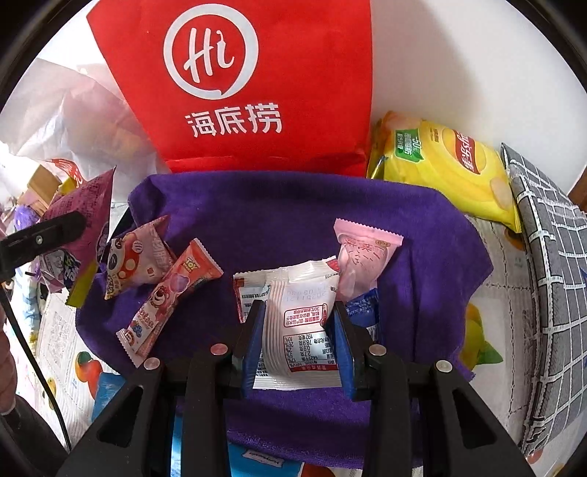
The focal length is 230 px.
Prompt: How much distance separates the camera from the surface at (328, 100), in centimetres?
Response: 12.6 cm

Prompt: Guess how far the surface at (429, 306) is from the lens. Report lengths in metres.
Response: 0.135 m

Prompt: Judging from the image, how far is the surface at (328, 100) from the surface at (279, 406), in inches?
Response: 8.2 in

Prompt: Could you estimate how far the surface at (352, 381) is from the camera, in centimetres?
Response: 6.5 cm

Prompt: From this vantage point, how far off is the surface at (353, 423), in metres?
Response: 0.114 m

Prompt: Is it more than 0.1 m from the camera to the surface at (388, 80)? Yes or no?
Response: yes

